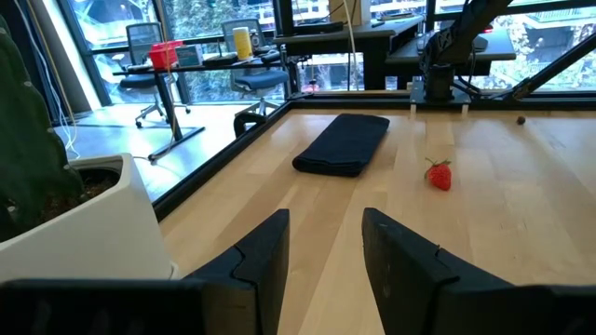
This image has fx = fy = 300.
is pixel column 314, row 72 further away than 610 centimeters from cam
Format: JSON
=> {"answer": false}
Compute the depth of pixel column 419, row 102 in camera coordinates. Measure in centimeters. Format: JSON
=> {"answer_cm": 67.3}
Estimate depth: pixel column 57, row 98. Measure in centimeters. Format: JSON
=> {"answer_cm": 336.4}
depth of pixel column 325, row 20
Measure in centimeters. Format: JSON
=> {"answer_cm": 117.8}
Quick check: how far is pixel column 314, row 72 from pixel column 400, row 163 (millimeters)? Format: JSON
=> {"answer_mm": 2688}
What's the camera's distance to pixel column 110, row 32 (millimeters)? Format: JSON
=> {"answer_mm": 3611}
